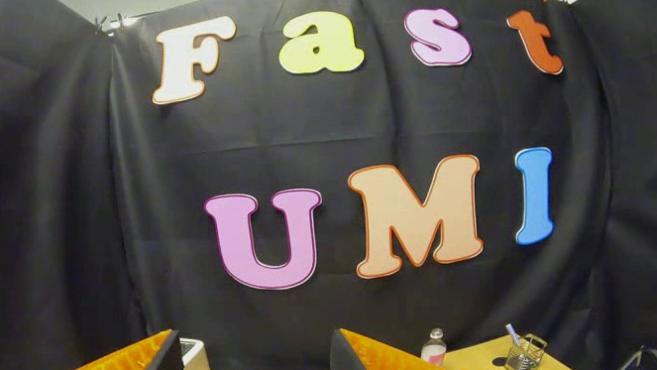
Judging by eye, the surface at (x=102, y=218) is 700 millimeters from the camera.
Judging by eye, the surface at (x=183, y=303) is 760 millimeters from the camera.
Judging by eye, the surface at (x=91, y=299) is 567 millimeters from the camera.
Judging by eye, the surface at (x=359, y=250) is 786 millimeters from the camera.
Judging by eye, the surface at (x=215, y=99) is 822 millimeters from the camera.
Judging by eye, the surface at (x=292, y=185) is 798 millimeters from the camera.
Looking through the camera, the surface at (x=213, y=62) is about 842 millimeters away.
The surface at (x=91, y=299) and the surface at (x=215, y=99) are 700 millimeters apart.
